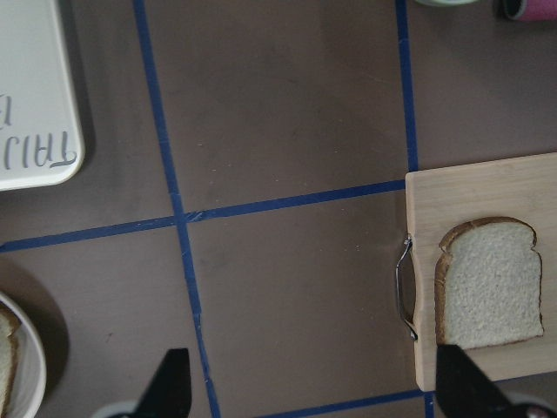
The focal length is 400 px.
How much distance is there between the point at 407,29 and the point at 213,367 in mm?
392

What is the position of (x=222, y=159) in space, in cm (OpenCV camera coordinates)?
(-5.9, -4.5, 38.8)

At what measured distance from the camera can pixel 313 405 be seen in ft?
1.466

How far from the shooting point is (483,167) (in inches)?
15.50

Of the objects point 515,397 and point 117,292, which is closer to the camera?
point 117,292

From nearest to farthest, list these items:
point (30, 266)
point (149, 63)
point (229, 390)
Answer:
point (149, 63)
point (30, 266)
point (229, 390)

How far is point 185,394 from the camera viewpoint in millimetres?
138

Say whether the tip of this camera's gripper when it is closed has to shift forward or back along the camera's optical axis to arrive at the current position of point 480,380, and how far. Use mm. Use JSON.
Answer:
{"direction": "back", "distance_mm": 42}

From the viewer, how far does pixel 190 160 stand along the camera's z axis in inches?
15.23

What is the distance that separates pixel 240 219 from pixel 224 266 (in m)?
0.052

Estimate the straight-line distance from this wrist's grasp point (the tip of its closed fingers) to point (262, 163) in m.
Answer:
0.255

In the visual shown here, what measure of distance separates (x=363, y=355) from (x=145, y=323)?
23.4 centimetres

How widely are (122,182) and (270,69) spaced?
0.582 ft

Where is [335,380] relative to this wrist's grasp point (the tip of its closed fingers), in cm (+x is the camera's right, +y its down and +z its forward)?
(4.6, 13.1, 28.3)

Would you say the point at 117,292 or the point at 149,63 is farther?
the point at 117,292

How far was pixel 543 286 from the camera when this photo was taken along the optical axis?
426mm

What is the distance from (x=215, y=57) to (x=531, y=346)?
17.42 inches

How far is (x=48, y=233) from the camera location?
0.393 m

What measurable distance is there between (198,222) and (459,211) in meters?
0.260

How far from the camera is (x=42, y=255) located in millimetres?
397

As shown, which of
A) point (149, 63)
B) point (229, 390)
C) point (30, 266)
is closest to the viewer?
point (149, 63)

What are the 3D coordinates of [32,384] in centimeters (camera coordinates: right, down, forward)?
(-25.9, 18.4, 41.2)

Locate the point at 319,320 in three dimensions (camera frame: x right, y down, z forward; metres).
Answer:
(0.038, 0.121, 0.427)

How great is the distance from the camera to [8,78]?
14.27 inches

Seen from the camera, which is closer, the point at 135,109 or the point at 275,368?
the point at 135,109

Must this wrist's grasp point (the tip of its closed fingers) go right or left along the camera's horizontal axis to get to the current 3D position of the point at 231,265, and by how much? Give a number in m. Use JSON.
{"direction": "left", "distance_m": 0.063}

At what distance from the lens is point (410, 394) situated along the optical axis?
45.2cm
